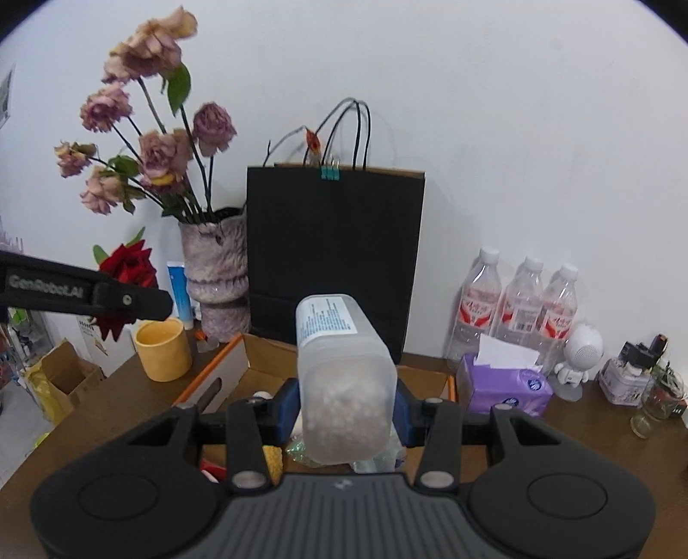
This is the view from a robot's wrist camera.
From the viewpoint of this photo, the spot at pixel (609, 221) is 39.1 cm away.
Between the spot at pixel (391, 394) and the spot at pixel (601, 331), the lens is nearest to the spot at pixel (391, 394).
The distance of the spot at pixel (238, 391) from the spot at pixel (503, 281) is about 47.7 cm.
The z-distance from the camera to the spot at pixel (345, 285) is 45.2 cm.
